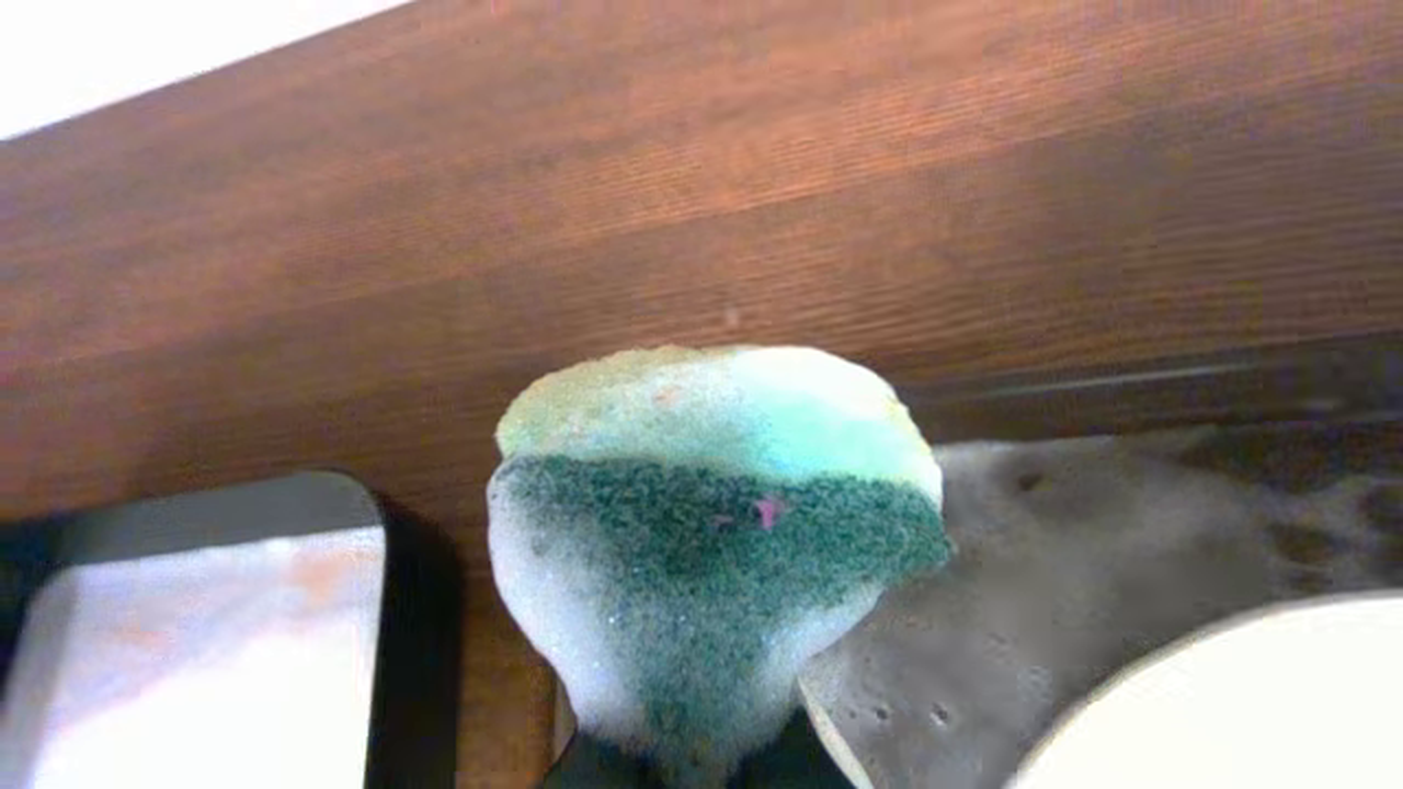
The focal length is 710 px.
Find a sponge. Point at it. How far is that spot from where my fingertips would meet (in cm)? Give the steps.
Where the fingertips would meet: at (696, 648), depth ≈ 9.5 cm
Sponge: at (713, 492), depth ≈ 7.4 cm
Ahead = object depth - fingertip depth = 7.4 - 9.5 = -2.1 cm
Right of the fingertips ≈ 0.2 cm
Down from the fingertips ≈ -2.4 cm
Distance = √(ahead² + right² + down²) = √((-2.1)² + 0.2² + (-2.4)²) = 3.2 cm
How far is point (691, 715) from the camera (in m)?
0.064
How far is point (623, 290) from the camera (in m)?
0.223
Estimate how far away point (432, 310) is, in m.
0.245
